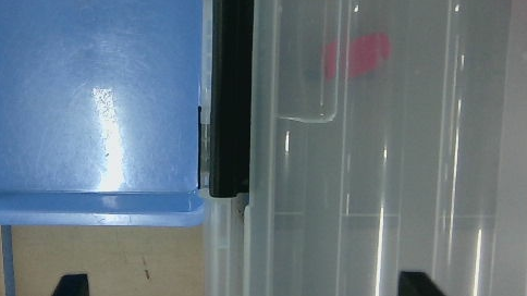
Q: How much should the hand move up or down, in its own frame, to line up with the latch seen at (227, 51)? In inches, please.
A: Up: 2.7 in
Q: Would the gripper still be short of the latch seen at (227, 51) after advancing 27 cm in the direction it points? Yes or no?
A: No
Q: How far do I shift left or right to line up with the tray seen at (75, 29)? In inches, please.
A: Left: 5.4 in
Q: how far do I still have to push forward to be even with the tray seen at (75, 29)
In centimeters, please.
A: 32.8 cm
